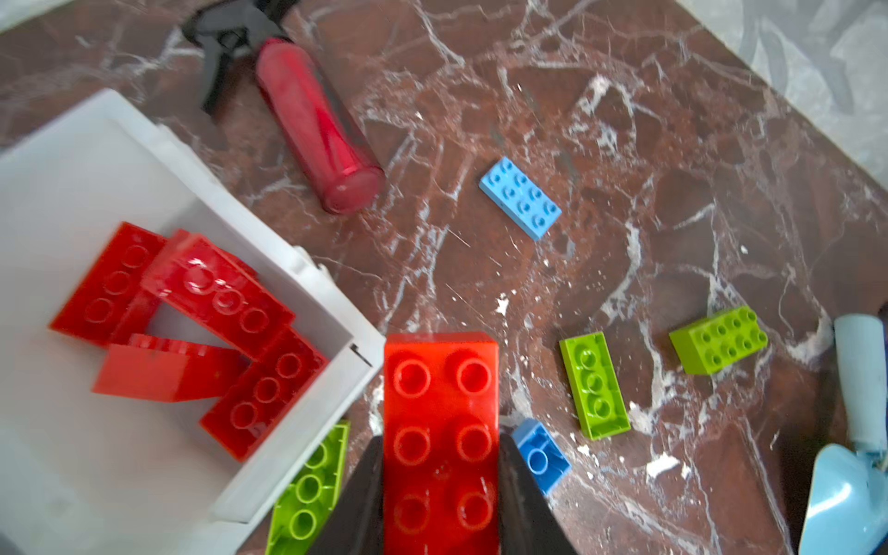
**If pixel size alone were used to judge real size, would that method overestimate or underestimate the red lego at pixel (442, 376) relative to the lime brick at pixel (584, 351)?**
Overestimate.

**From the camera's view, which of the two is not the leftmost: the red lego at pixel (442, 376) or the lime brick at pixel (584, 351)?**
The lime brick.

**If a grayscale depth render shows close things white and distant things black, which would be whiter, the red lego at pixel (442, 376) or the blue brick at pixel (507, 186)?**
The red lego.

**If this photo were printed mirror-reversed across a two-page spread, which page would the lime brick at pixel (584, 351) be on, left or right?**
Left.

